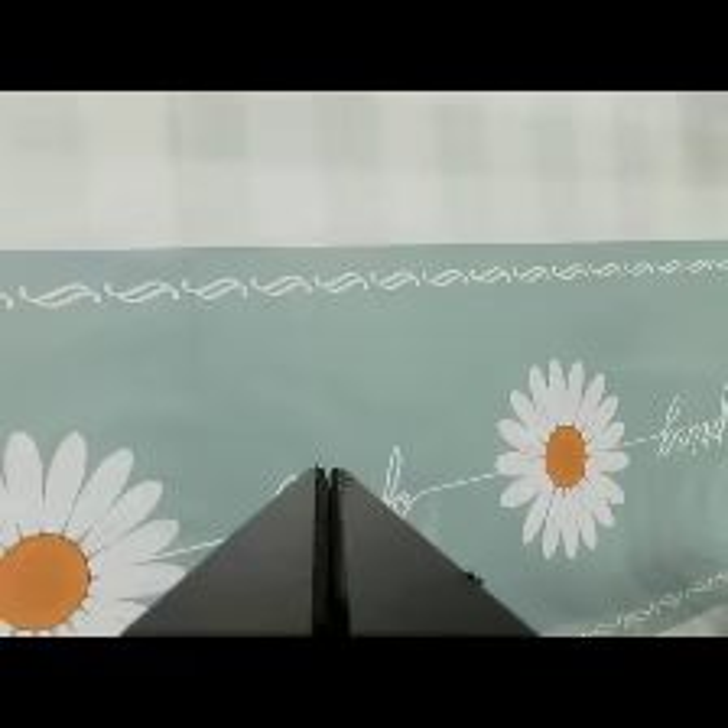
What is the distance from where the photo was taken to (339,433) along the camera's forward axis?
39.0 centimetres

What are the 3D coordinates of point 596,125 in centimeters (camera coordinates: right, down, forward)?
(16.7, -16.3, 50.6)

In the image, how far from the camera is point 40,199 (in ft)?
1.035

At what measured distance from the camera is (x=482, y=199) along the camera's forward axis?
449 millimetres

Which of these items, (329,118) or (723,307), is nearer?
(329,118)

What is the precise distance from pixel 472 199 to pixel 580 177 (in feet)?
0.316

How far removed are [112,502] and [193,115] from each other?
175mm

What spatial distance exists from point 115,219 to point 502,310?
8.96 inches

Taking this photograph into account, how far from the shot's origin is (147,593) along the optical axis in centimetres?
33.3

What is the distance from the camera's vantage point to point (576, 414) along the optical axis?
0.486m

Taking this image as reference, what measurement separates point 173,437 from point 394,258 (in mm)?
153

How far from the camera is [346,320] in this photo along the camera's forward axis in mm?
395

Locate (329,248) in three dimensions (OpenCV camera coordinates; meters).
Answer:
(-0.005, -0.064, 0.391)

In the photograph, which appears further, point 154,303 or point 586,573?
point 586,573

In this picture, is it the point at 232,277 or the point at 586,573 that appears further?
the point at 586,573

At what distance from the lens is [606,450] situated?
1.638 ft

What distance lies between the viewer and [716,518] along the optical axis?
0.562 meters

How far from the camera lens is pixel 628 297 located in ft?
1.701

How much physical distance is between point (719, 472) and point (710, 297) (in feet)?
0.420

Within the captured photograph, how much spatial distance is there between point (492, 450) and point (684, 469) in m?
0.183

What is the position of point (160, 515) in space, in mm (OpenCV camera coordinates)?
(-77, 60, 338)
